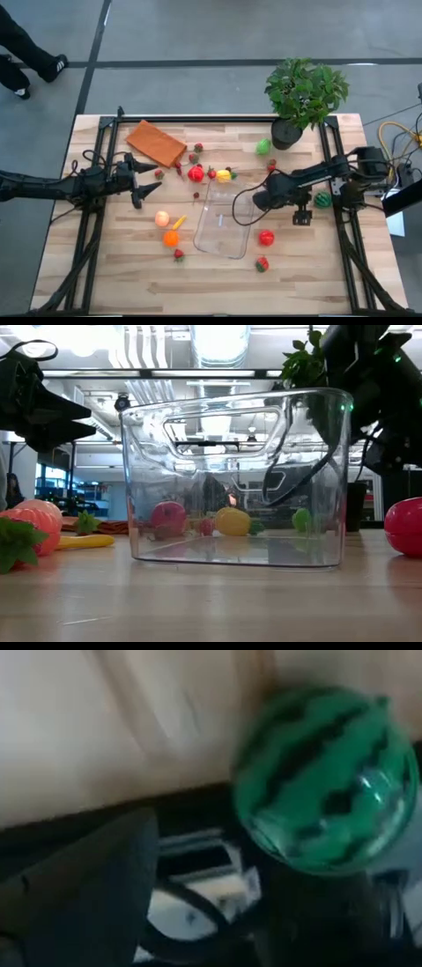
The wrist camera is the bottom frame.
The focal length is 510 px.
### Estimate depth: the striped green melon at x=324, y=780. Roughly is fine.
14 centimetres.

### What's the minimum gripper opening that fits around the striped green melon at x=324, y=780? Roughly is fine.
6 centimetres.

